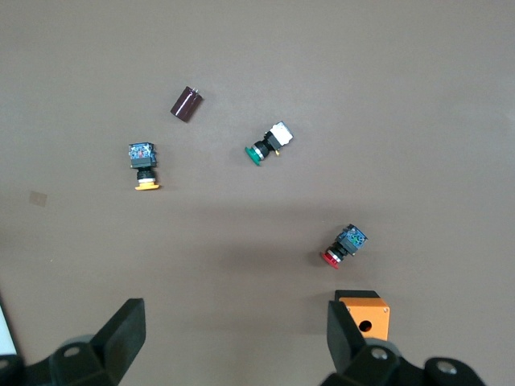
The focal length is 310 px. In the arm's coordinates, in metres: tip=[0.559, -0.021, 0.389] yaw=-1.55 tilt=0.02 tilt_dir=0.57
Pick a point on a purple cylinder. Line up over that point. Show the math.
Purple cylinder: pixel (190, 98)
Spot straight below the gripper: (253, 205)
Gap right in the image ≈ -0.098 m
Gap up in the image ≈ 0.182 m
Image right, in the arm's axes = (cos(yaw), sin(yaw)) = (cos(-1.55), sin(-1.55)) = (0.021, -1.000)
Image up, in the arm's axes = (-sin(yaw), cos(yaw)) = (1.000, 0.021)
Move = gap right * image right + gap up * image up = -0.098 * (0.021, -1.000) + 0.182 * (1.000, 0.021) = (0.180, 0.102) m
Goal = tip + move = (0.559, -0.021) + (0.180, 0.102) = (0.739, 0.081) m
Distance to move = sqrt(0.180^2 + 0.102^2) = 0.207 m
Lined up before moving (within 0.02 m)? 0.207 >= 0.02, so no
